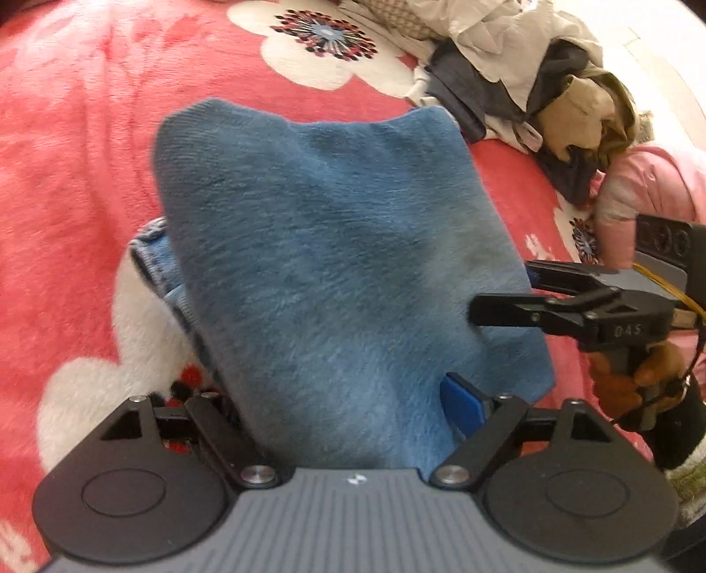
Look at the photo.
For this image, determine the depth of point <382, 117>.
Approximately 26.7 centimetres.
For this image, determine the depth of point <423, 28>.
Approximately 32.2 centimetres.
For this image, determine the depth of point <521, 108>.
Approximately 35.5 centimetres.
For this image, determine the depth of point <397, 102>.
Approximately 28.8 centimetres.
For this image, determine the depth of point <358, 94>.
Approximately 26.7 centimetres.
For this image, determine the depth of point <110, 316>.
Approximately 13.6 centimetres.
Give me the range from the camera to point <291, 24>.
It's 26.9 centimetres away.
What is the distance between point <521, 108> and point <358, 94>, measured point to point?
Straight line: 25.0 centimetres.
